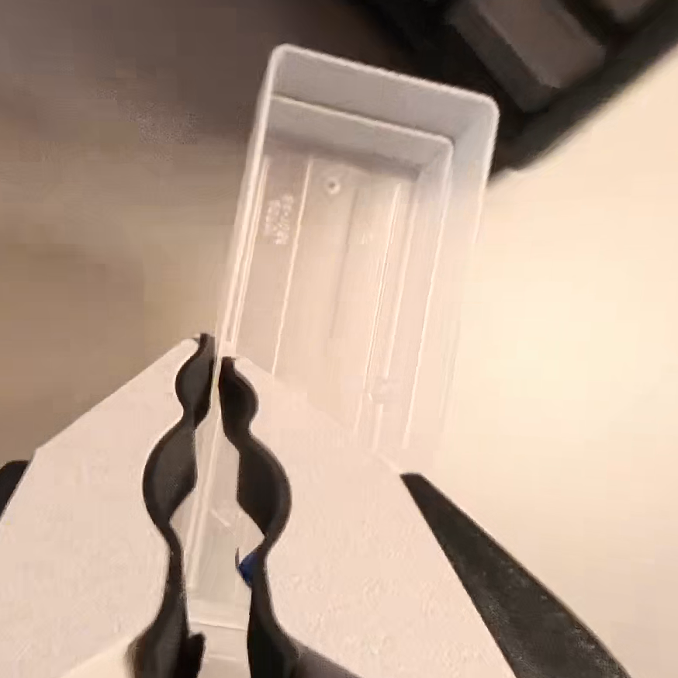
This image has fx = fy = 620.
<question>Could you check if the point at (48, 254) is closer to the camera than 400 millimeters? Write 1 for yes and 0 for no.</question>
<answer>1</answer>
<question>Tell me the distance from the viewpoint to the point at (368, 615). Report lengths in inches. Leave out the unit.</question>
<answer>2.8</answer>
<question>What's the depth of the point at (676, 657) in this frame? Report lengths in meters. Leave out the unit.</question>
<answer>0.264</answer>
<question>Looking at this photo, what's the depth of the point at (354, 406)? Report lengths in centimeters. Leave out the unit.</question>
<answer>17.2</answer>
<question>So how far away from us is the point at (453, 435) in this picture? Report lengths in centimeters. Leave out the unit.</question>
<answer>25.6</answer>
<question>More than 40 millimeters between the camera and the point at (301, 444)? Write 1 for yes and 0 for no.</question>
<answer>1</answer>
